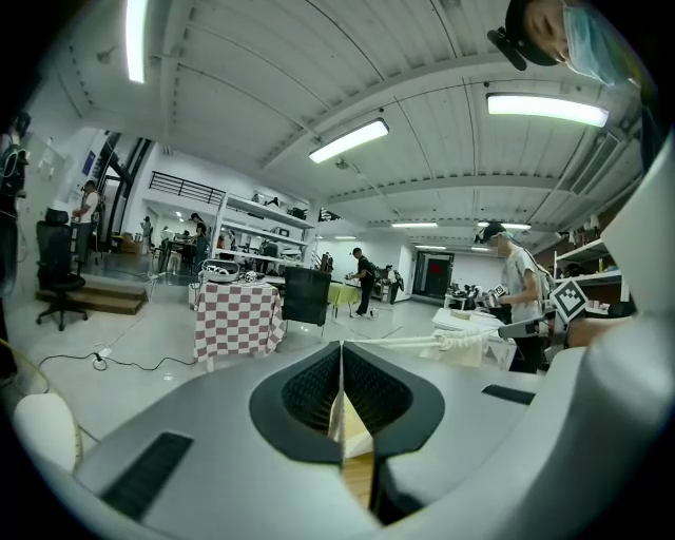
Need depth of the spot at pixel column 303, row 256 from the camera. In m, please. Roughly is fine. Reply in plain English.

The distance between the lens and the spot at pixel column 303, row 256 is 3.7 meters.

In the actual world, the spot at pixel column 303, row 256 is how far from the spot at pixel column 394, row 266 (m)? Roughly is fine. Reply in plain English.

The 3D distance between the spot at pixel column 303, row 256 and the spot at pixel column 394, row 266 comes to 3.0 meters.

Which is closer to where the photo was taken from, the spot at pixel column 367, row 328 or the spot at pixel column 235, row 305? Reply in plain English.

Depth-wise, of the spot at pixel column 367, row 328 and the spot at pixel column 235, row 305, the nearer is the spot at pixel column 235, row 305.

Report the point-to-point distance between the spot at pixel column 407, row 262 and the spot at pixel column 235, row 305. In m, please. Roughly is fine. Reply in plain English.

The segment joining the spot at pixel column 407, row 262 and the spot at pixel column 235, row 305 has a length of 5.3 meters.

Tell me how far into the scene the spot at pixel column 416, row 206 sits, measured from the camera. In m, please. Roughly is fine. Reply in plain English.

Along the camera's viewing axis, the spot at pixel column 416, row 206 is 3.7 meters out.

Distance of the spot at pixel column 342, row 192 from the lens (m)? Roughly is fine. Reply in plain English.

From where the picture was taken, the spot at pixel column 342, row 192 is about 3.8 meters away.

